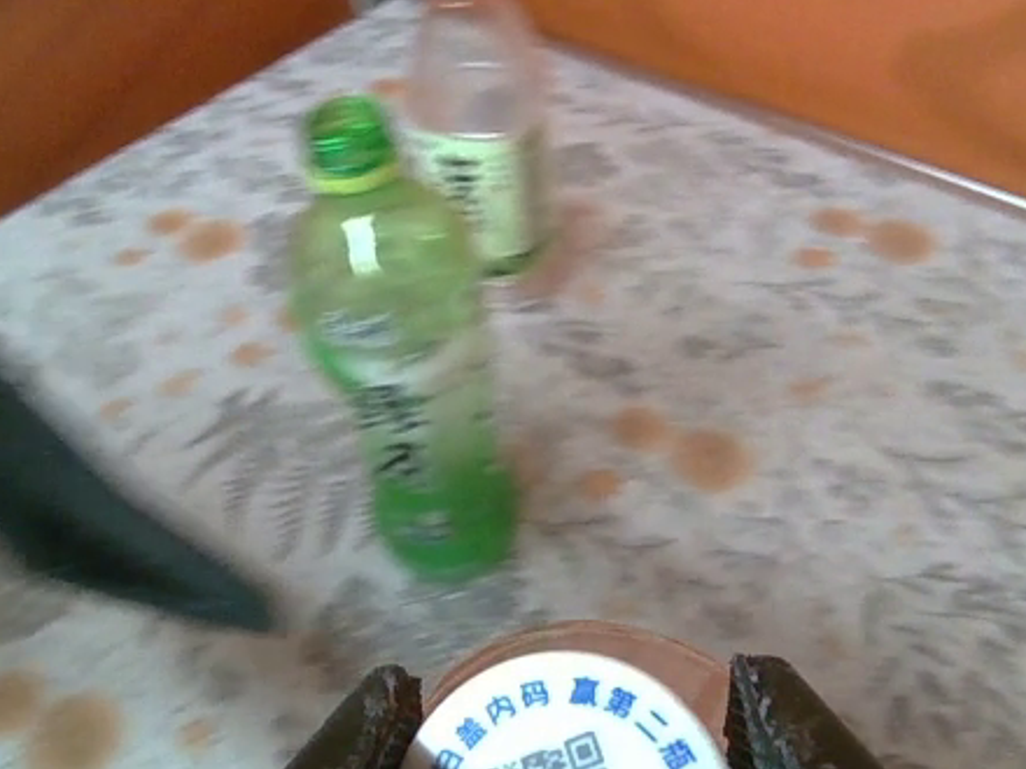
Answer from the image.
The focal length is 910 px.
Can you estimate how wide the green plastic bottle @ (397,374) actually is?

About 6.1 cm

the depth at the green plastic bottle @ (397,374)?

About 30.0 cm

